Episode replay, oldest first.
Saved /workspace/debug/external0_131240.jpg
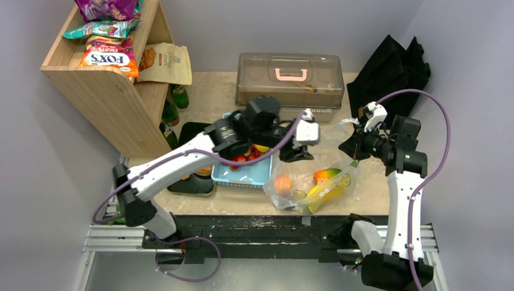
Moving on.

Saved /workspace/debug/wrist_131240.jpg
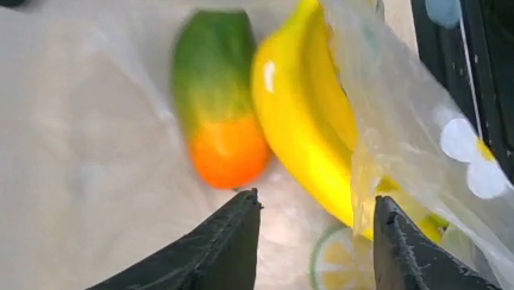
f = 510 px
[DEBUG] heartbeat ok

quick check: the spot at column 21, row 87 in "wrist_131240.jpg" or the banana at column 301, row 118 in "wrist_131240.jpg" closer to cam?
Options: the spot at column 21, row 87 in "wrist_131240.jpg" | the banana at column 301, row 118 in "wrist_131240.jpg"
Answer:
the banana at column 301, row 118 in "wrist_131240.jpg"
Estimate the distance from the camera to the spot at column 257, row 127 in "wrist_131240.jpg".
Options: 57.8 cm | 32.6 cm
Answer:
32.6 cm
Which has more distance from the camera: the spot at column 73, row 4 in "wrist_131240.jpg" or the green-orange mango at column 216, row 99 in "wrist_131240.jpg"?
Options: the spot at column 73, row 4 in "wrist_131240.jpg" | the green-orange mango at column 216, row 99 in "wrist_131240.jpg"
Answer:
the spot at column 73, row 4 in "wrist_131240.jpg"
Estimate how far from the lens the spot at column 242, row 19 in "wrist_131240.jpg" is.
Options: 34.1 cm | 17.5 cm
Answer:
34.1 cm
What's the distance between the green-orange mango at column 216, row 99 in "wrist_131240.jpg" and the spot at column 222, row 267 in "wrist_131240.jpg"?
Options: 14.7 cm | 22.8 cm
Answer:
22.8 cm
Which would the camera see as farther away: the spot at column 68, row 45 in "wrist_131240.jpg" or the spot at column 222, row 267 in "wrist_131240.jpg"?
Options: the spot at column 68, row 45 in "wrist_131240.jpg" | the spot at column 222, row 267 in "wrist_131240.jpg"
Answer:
the spot at column 68, row 45 in "wrist_131240.jpg"
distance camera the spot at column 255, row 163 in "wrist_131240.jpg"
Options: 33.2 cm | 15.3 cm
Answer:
33.2 cm
